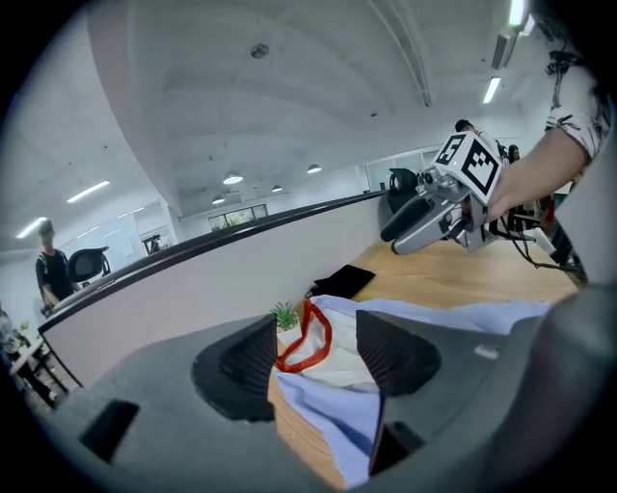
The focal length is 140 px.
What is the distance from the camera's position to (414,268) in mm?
434

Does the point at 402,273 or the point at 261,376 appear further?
the point at 402,273

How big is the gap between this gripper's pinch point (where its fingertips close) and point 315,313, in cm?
26.7

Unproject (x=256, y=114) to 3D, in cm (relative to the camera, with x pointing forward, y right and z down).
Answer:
(256.1, -129.9, -299.4)

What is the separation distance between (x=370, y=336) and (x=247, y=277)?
0.968 feet

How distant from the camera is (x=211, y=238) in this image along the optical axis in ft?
0.896

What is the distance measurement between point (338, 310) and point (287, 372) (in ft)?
0.595

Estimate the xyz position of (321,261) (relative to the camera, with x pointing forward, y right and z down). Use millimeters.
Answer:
(467, 26, 56)

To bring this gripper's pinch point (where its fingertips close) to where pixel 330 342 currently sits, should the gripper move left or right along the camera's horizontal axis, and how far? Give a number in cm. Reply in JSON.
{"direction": "right", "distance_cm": 2.6}

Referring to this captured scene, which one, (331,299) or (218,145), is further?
(218,145)

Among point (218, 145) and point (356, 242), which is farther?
point (218, 145)

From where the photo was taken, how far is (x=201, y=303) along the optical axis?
0.237m

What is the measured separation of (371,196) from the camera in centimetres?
72.8

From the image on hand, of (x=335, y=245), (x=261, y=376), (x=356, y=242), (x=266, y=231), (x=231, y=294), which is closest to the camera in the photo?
(x=261, y=376)

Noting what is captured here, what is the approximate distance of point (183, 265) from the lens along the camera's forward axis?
0.711 ft

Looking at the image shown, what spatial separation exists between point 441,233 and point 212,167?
216.03 inches

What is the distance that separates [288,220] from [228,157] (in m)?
4.889

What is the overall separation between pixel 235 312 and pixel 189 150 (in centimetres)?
455.9

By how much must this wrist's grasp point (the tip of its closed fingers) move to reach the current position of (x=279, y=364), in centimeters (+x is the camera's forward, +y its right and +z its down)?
(12.2, -7.5, 18.1)

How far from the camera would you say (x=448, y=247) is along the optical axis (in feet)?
1.564

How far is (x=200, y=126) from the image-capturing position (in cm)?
216.4

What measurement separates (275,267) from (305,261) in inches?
3.84

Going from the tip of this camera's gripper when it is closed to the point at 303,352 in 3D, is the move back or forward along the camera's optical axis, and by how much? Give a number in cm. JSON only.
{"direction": "forward", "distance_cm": 14.2}

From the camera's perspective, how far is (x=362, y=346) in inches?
3.25

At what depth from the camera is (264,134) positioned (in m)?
3.351

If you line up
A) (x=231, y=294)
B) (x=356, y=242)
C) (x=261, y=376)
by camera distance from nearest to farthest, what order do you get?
(x=261, y=376), (x=231, y=294), (x=356, y=242)

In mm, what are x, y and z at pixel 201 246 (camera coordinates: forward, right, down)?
(244, -217, 6)
